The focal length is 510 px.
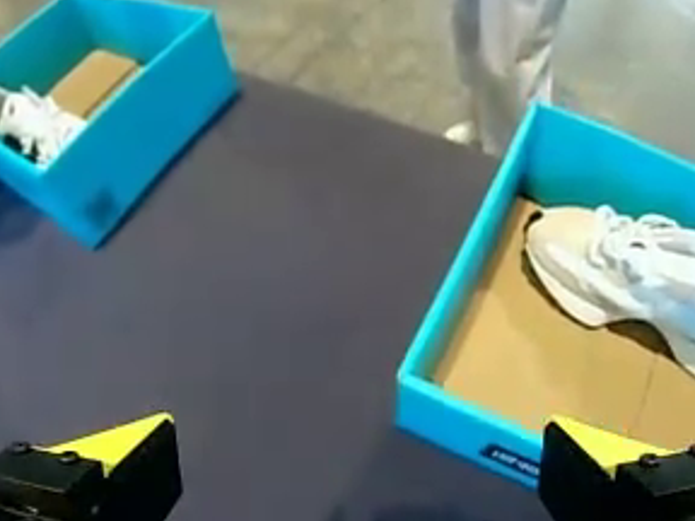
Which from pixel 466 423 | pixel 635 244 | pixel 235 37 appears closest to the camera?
pixel 466 423

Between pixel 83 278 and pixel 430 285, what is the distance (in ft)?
1.328

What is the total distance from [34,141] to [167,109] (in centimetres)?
19.5

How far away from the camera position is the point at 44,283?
555 millimetres

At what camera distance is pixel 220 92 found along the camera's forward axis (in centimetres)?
65.5

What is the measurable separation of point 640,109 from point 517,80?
1009mm

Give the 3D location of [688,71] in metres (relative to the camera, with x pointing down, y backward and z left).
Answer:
(-0.862, -1.836, -1.571)

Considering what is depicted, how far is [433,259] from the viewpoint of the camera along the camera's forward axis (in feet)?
1.737

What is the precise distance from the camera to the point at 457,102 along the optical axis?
1762mm

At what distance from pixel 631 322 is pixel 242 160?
1.613ft

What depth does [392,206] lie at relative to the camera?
0.569 m

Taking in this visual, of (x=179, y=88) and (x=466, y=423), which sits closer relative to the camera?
(x=466, y=423)

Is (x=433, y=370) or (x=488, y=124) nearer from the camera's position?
(x=433, y=370)

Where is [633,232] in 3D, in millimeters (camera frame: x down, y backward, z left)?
(-23, -406, -257)

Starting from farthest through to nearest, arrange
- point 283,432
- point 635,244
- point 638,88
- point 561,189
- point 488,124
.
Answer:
point 638,88
point 488,124
point 561,189
point 283,432
point 635,244

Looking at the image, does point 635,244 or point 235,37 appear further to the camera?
point 235,37

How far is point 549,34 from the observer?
1.031m

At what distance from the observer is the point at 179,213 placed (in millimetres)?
589

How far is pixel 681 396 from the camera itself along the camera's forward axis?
1.369 ft

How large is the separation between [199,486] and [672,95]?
2207mm

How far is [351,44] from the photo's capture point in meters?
1.985

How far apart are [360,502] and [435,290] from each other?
0.730ft

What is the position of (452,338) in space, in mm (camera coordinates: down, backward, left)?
(76, -476, -100)
